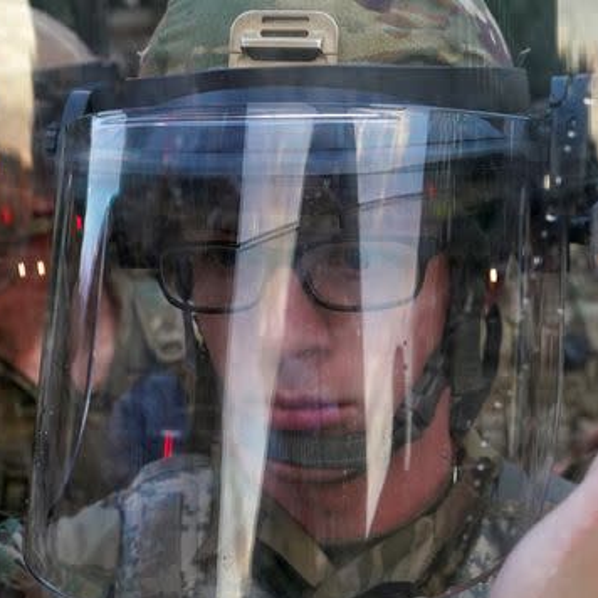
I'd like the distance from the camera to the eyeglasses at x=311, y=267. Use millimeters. Its depth is about 1029 mm.
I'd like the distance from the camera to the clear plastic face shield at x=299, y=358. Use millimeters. Its depth is about 1021 mm.
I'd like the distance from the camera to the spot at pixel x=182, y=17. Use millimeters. Its depth is about 1135 mm.
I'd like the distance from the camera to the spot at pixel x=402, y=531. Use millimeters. Its depth is about 1023 mm.
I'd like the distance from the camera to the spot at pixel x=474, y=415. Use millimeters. Its depth is about 1086 mm.
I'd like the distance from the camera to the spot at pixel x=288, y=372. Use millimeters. Its depth is about 1022 mm.
